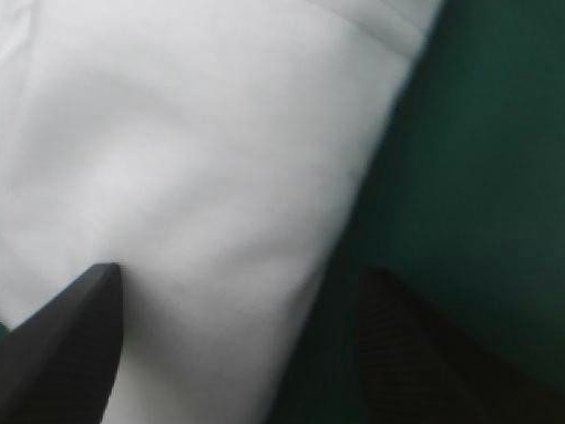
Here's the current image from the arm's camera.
<question>Relative to the gripper, where exactly is the teal-green cover located at <501, 142>: left/right, above/below, ahead/behind?
A: left 0.05 metres, down 0.04 metres and back 0.00 metres
B: left 0.05 metres, up 0.04 metres and back 0.00 metres
C: right 0.05 metres, up 0.04 metres and back 0.00 metres
D: right 0.05 metres, down 0.04 metres and back 0.00 metres</question>
<answer>C: right 0.05 metres, up 0.04 metres and back 0.00 metres</answer>
